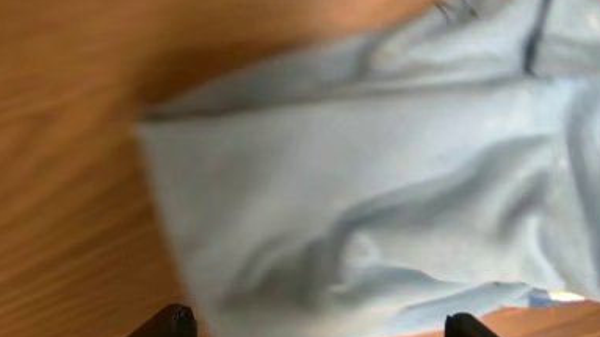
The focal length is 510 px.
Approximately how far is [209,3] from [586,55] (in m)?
0.168

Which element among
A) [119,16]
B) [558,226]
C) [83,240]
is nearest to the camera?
[558,226]

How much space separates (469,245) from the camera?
0.216m

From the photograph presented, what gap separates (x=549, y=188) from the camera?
0.717 ft

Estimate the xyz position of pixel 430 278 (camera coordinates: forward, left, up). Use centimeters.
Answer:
(22.6, -5.8, -4.9)

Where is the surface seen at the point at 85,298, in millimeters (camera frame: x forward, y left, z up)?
(272, 111, -68)

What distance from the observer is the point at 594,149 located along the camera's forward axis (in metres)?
0.215

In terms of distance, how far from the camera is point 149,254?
0.265m

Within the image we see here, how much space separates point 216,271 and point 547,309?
7.20 inches

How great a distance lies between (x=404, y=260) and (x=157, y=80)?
141mm

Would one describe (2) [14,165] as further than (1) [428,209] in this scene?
Yes

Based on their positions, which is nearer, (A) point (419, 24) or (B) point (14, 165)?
(A) point (419, 24)

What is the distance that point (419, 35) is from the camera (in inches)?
8.98

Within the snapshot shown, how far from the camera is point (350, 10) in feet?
0.768

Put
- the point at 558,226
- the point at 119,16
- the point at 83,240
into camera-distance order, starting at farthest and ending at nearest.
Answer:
the point at 83,240, the point at 119,16, the point at 558,226

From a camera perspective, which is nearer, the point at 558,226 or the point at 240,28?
the point at 558,226

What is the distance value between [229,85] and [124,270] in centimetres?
11.1

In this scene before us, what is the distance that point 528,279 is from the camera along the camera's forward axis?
21.5 centimetres

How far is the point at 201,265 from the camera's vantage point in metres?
0.230

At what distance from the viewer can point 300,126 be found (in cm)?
22.2

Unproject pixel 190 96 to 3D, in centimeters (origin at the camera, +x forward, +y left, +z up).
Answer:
(24.4, 5.2, 3.4)

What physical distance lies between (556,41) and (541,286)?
105 millimetres

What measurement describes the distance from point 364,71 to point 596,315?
191 mm
